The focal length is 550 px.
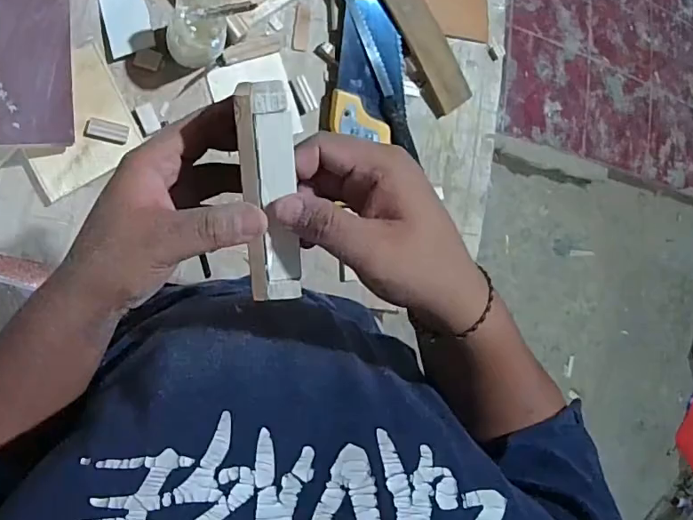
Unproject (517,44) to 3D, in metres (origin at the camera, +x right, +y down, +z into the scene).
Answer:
(0.500, -0.572, 1.391)

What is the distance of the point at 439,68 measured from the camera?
0.670m

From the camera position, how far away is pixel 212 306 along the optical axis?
40.4 cm

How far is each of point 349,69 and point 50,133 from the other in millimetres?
354

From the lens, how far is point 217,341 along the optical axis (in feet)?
1.154

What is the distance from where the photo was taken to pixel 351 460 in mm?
264

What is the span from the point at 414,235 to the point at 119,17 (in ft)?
1.573

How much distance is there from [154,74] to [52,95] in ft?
0.410

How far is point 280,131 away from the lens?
268 millimetres

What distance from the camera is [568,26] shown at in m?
1.457

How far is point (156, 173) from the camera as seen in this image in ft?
0.922

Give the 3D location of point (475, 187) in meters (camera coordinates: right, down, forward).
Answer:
(0.178, -0.094, 0.732)

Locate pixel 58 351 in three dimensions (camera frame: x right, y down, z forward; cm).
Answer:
(-16.7, 5.9, 29.0)

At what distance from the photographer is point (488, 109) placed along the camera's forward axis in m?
0.726

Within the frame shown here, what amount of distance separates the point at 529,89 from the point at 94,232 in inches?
55.53

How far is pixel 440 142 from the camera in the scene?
709 mm
